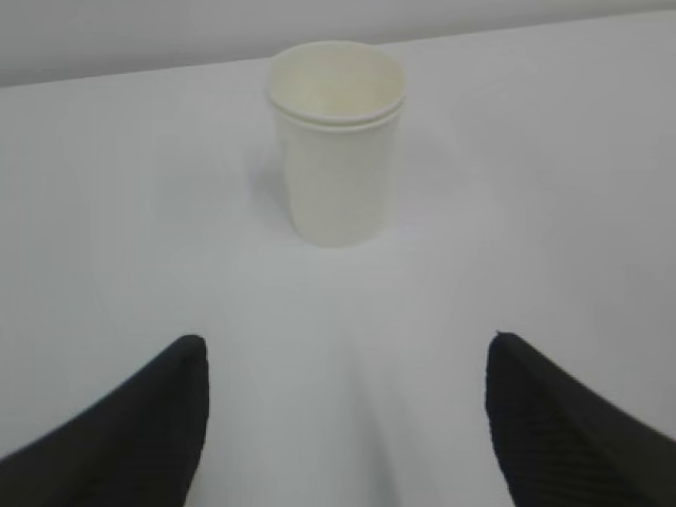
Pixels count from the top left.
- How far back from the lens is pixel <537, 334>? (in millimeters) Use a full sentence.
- Pixel <537, 334> sits 245 millimeters from the camera.
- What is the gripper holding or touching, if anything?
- The gripper isn't holding or touching anything.
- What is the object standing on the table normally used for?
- Holding drinks
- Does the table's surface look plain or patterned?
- Plain
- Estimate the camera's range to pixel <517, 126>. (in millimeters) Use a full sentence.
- Seen from the camera, pixel <517, 126> lies at a depth of 376 millimeters.
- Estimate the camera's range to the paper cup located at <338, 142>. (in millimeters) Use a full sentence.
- The estimated depth of the paper cup located at <338, 142> from the camera is 230 millimeters.
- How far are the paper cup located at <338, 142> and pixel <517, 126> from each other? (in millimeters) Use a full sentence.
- The estimated distance from pixel <517, 126> to the paper cup located at <338, 142> is 198 millimeters.
